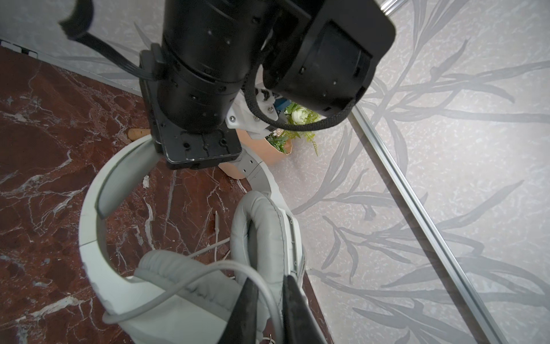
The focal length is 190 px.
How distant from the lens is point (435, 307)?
0.510 meters

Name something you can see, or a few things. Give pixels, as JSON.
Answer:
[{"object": "pale cable", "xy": [184, 282]}, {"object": "greyish-white headset", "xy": [261, 232]}]

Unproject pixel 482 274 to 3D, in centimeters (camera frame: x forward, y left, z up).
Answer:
(46.7, -52.0, -22.7)

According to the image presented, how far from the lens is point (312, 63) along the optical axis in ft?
0.374

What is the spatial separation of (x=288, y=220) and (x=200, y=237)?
304mm

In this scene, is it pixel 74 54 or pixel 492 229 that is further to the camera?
pixel 492 229

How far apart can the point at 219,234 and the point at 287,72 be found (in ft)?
1.382

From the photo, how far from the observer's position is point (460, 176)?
0.501m

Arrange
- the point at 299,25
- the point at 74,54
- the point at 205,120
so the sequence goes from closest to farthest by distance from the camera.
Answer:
the point at 299,25 → the point at 205,120 → the point at 74,54

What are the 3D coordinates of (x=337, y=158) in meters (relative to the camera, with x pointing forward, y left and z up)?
(0.681, -0.244, 0.050)

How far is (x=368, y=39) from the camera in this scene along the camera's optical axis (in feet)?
0.380

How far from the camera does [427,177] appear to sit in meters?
0.538

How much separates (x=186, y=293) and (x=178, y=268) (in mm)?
17

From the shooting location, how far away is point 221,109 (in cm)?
14.9

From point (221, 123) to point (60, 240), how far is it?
288 millimetres

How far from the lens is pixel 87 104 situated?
37.5cm

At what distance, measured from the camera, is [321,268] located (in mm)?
682

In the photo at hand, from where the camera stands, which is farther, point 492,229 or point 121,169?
point 492,229
